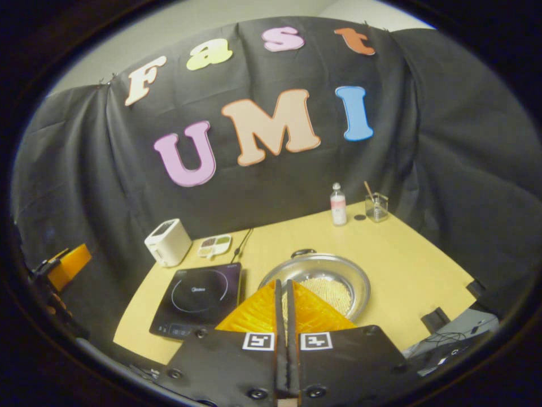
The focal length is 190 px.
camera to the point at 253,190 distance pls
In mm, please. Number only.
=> 782
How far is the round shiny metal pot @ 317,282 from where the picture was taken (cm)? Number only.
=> 45.6
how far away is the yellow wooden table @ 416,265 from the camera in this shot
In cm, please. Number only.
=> 38.1
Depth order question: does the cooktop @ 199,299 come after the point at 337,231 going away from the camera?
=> no
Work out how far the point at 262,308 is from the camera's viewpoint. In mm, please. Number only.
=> 95
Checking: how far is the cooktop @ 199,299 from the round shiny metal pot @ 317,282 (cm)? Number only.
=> 34.0
